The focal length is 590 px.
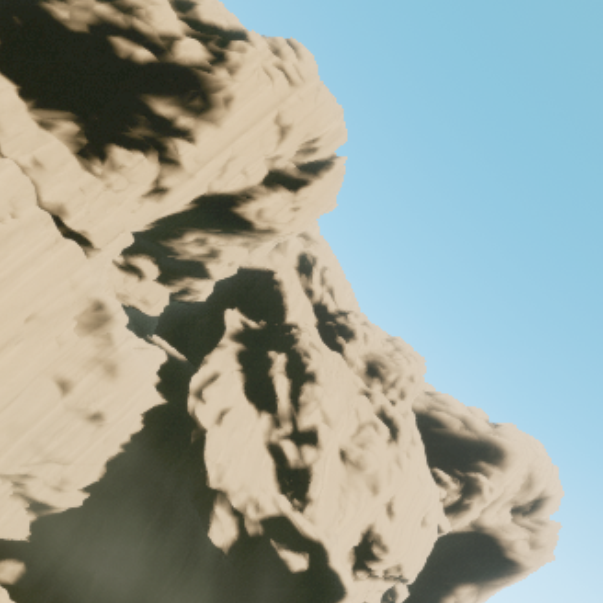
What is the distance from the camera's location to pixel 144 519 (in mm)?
35148

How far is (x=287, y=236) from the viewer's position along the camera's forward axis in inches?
1889

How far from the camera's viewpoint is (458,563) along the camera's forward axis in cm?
7113

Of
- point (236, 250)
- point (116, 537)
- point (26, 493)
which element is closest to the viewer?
point (26, 493)

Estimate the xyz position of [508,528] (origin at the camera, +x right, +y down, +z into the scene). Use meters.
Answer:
(25.77, 28.56, 70.59)

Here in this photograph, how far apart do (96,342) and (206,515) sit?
41.6 feet

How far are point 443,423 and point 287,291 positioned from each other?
1015 inches

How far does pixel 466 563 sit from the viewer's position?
71404mm

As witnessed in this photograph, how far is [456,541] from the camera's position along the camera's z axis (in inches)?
2750

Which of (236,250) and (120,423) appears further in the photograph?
(236,250)

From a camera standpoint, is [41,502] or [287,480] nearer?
[41,502]

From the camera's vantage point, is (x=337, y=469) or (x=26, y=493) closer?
(x=26, y=493)

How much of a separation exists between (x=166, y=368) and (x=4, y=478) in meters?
15.7

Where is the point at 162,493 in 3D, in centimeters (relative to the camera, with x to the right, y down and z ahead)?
(-909, 1267, 3662)

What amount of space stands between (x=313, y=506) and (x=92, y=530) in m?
14.4

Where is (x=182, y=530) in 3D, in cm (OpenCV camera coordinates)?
(-779, 1509, 3638)

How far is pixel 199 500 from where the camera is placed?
36.0 m

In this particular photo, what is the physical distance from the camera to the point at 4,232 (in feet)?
86.4

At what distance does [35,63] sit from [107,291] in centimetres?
1599

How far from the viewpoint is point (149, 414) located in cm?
3850

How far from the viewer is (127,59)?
3362 centimetres

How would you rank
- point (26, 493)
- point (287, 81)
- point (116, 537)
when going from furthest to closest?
point (287, 81)
point (116, 537)
point (26, 493)

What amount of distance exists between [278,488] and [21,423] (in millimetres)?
17373
